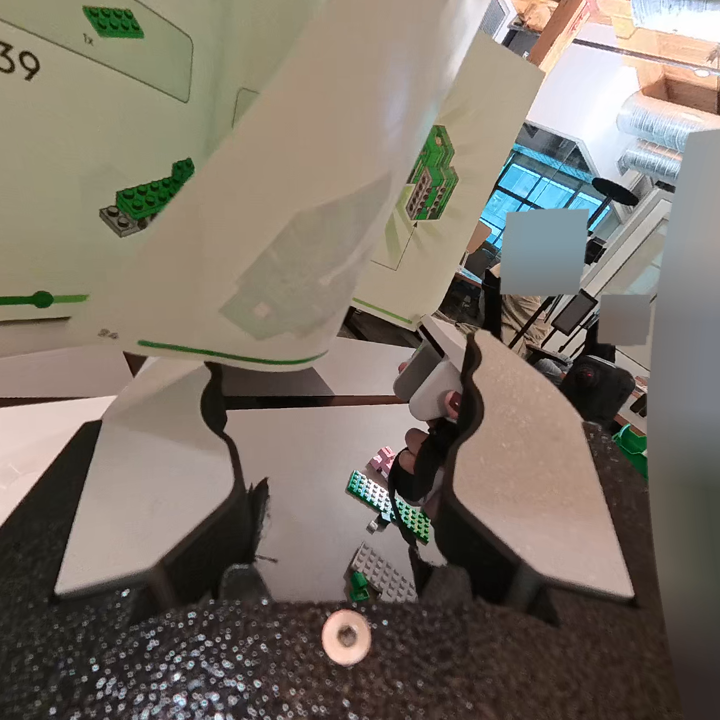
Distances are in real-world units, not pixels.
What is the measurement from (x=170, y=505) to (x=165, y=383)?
37 millimetres

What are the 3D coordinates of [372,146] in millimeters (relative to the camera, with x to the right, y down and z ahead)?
(2, -46, 86)

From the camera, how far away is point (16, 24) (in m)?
0.089

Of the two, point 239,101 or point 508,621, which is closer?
point 508,621

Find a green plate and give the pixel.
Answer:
(381, 500)

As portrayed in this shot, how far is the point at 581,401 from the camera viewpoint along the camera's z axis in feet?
1.033

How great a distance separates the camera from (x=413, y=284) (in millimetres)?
265

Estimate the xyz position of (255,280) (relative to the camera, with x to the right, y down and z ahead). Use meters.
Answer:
(-0.025, -0.019, 0.094)

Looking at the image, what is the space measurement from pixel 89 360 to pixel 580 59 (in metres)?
5.661

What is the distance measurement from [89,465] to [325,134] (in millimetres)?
79

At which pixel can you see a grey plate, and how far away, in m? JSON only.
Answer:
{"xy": [381, 573], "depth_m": 0.333}

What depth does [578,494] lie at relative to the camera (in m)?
0.074

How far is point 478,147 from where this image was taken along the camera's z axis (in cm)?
24.7

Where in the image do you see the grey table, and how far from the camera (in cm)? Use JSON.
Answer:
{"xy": [309, 474], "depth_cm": 39.1}

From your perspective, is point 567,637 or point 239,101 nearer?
point 567,637

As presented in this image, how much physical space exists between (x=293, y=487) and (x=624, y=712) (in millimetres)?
341

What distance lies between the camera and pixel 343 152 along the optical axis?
0.275 feet

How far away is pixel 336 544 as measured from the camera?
339 mm

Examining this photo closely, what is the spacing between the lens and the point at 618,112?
4535 millimetres
